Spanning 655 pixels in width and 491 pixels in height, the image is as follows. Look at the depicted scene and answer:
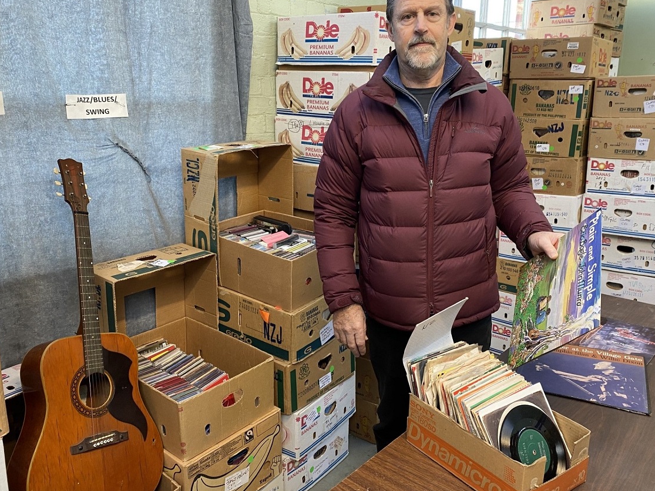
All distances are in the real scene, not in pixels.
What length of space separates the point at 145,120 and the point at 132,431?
111 centimetres

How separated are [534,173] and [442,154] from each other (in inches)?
84.7

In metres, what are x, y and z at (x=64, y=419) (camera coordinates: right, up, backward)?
(-0.71, -0.47, -1.54)

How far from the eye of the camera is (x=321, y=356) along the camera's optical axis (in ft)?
7.35

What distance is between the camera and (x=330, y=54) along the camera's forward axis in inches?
93.5

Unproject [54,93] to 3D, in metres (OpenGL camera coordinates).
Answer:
(-0.88, 0.49, -1.83)

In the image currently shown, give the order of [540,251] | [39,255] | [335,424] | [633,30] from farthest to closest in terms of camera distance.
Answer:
[633,30] > [335,424] > [39,255] > [540,251]

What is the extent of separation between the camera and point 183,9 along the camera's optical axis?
217 centimetres

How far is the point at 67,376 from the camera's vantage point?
1.55 m

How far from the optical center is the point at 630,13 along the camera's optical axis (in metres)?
6.10

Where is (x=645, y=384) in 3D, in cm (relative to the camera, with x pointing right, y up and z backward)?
(78, -34, -139)

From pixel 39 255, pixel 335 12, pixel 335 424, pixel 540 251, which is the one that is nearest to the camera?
pixel 540 251

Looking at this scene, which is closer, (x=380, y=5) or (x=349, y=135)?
(x=349, y=135)

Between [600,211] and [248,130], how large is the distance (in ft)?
5.44

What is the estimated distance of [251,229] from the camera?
91.6 inches

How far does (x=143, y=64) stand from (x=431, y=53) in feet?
3.75

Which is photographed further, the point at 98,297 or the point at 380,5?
the point at 380,5

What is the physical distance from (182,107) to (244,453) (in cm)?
131

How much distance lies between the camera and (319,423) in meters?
2.31

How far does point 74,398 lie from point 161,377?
1.19 feet

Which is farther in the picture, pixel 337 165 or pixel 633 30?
pixel 633 30

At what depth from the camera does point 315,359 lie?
2.21 m

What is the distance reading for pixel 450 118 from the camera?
58.8 inches
